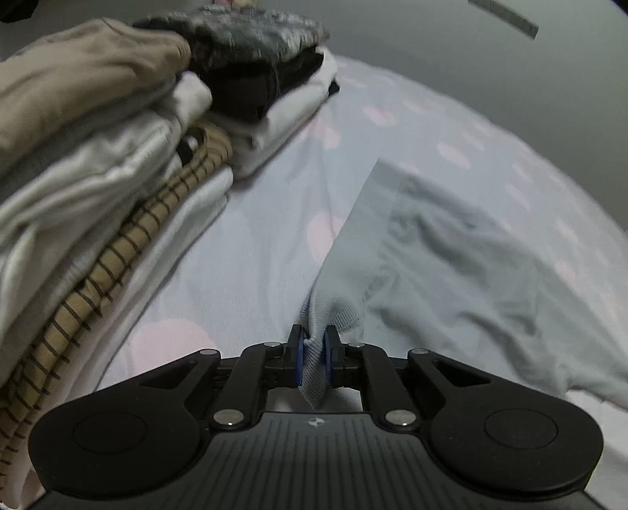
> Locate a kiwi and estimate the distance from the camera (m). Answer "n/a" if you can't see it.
n/a
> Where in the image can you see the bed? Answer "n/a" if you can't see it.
(251, 251)
